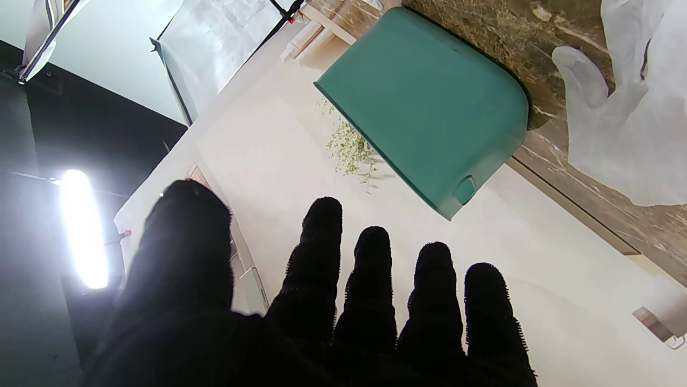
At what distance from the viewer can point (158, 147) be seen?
3.118m

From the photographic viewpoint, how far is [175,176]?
3.968 feet

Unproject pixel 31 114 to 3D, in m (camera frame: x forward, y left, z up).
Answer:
(2.222, 2.443, 0.649)

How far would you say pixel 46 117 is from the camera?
2307mm

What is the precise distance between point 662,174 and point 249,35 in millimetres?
2524

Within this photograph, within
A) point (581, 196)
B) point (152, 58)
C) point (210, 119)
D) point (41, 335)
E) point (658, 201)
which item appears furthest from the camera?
point (152, 58)

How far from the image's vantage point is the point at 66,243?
209.1 cm

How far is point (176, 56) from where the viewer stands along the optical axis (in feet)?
8.221

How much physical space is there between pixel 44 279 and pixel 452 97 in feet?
8.877

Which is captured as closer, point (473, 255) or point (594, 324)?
point (594, 324)

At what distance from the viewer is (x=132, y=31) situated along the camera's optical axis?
2.432 metres

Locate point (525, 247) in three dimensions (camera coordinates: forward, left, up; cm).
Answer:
(52.2, -31.8, -8.8)

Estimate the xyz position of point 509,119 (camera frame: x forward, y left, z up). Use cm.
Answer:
(29.4, -16.3, 8.0)

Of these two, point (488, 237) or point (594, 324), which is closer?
point (594, 324)

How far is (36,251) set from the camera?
1.905 m

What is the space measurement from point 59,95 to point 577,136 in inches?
138.25

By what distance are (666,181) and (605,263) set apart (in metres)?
0.357

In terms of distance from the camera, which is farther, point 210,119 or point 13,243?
point 13,243

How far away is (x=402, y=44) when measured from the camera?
1.114 feet

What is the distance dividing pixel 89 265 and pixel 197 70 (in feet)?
5.538

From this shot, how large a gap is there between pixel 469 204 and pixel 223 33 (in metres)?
2.482

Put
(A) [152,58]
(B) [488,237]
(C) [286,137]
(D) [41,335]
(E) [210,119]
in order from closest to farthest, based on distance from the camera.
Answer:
(B) [488,237]
(C) [286,137]
(E) [210,119]
(D) [41,335]
(A) [152,58]

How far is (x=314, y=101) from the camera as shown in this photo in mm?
900
